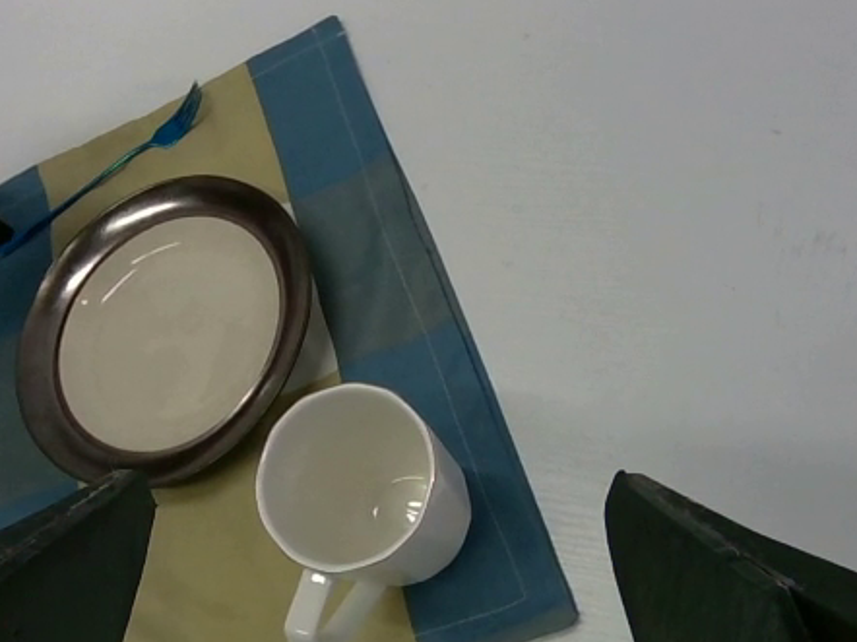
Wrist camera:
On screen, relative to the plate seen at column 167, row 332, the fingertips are lower.
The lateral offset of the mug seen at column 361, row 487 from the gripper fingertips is 0.7 centimetres to the left.
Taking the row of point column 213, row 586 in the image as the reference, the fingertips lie above it.
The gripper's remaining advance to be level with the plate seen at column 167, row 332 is 27.9 centimetres.
